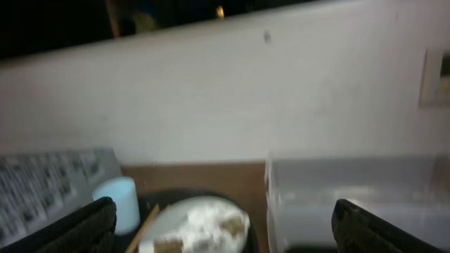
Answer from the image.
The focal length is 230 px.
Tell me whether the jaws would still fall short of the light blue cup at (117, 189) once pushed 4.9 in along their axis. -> yes
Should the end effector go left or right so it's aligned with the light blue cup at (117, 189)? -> left
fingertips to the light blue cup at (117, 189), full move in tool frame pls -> 8.6 in to the left, then 9.4 in down, then 11.7 in forward
